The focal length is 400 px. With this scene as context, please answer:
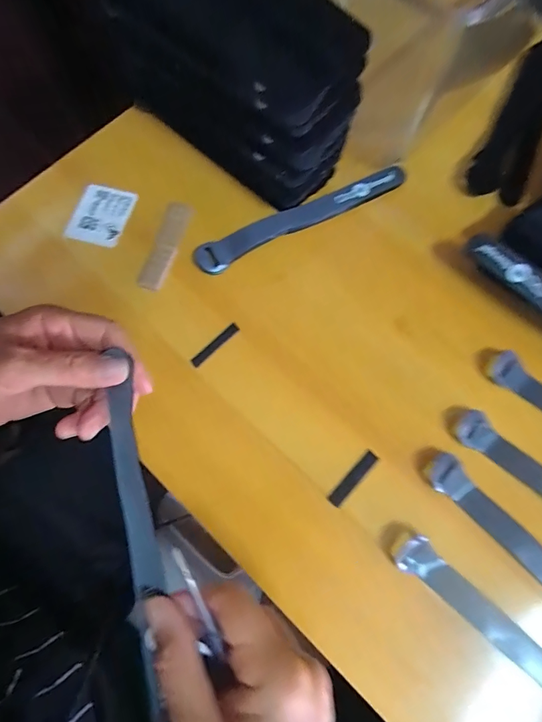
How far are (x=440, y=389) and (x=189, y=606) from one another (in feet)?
0.74

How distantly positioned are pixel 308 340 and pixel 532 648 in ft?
0.81

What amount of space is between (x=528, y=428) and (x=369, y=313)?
5.71 inches

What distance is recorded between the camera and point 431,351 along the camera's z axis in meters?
0.31

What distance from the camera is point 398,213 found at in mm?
352

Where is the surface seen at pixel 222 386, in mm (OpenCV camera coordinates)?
(-38, 20, 309)

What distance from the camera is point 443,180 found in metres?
0.36

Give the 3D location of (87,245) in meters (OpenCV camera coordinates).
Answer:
(-0.229, -0.144, 0.495)

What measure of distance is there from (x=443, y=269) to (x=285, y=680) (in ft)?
1.01

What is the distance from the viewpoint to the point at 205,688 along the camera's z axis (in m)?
0.17

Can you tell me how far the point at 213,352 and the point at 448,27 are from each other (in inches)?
17.39

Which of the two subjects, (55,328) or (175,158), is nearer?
(55,328)

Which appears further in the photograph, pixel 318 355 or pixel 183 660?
pixel 318 355

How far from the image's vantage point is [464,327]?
32.1cm

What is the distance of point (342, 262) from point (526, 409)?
0.18 meters

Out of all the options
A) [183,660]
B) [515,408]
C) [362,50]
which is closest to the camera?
[183,660]

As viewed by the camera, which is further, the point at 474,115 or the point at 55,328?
the point at 474,115

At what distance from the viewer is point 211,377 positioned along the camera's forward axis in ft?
1.02

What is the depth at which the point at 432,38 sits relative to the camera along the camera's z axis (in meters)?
0.43

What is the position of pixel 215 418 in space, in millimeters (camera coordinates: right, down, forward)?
(-43, 44, 302)

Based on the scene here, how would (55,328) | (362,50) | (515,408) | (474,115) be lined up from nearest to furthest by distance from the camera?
(55,328) < (362,50) < (515,408) < (474,115)

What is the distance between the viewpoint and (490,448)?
28.2 cm

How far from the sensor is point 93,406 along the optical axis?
0.23 metres
